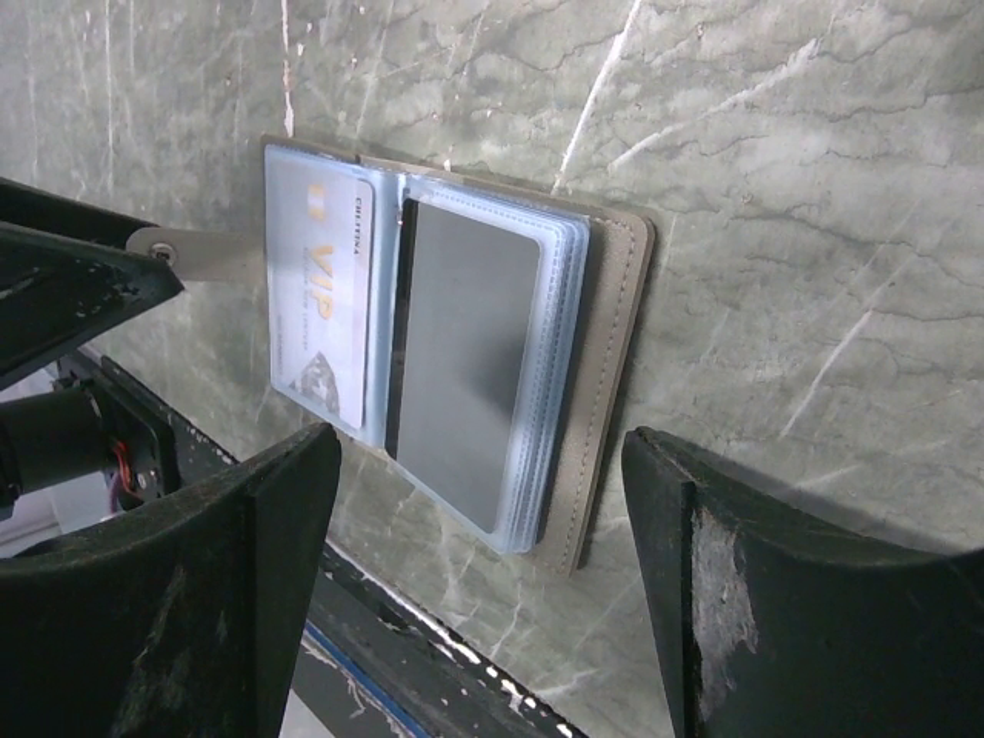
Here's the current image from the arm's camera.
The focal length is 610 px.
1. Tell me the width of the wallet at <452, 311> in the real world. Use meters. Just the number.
0.093
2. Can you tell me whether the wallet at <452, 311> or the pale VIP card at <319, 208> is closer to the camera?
wallet
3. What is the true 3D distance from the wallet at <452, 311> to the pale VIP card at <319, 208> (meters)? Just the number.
0.068
